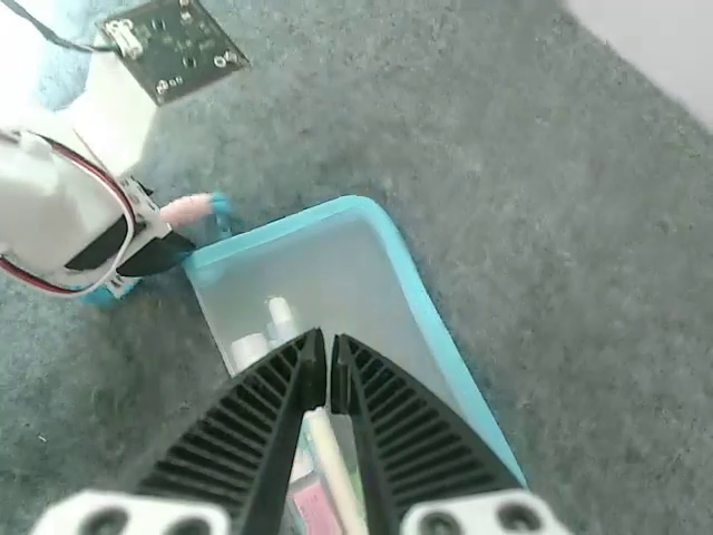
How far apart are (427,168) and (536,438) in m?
0.187

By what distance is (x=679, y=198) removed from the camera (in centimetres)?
37.4

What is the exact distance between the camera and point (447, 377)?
1.011 feet

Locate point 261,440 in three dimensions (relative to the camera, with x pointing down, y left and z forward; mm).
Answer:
(33, 20, 95)

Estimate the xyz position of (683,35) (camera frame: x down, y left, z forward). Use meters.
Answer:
(-0.163, -0.220, 0.351)

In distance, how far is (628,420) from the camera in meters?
0.323

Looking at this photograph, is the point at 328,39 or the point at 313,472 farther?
the point at 328,39

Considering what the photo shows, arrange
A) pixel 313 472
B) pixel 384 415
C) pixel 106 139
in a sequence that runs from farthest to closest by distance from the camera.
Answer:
pixel 313 472
pixel 106 139
pixel 384 415

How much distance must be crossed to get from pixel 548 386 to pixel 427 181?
0.155 m

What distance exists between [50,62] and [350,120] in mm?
192

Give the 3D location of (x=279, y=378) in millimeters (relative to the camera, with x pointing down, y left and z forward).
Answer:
(25, 21, 114)

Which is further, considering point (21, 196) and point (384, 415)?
point (21, 196)

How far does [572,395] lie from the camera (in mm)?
320

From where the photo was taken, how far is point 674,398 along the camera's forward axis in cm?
33.2

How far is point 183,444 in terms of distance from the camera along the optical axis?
0.091 metres

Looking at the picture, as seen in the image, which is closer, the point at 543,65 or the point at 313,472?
the point at 313,472

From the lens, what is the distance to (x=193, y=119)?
32.4cm

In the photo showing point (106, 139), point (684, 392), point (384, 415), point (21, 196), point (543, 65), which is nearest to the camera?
point (384, 415)

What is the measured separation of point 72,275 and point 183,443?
0.460 feet

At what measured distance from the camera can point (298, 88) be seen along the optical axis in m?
0.344

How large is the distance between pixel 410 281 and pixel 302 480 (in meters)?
0.133

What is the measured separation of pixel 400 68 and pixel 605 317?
0.224 meters

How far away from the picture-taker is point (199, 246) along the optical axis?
0.304 meters
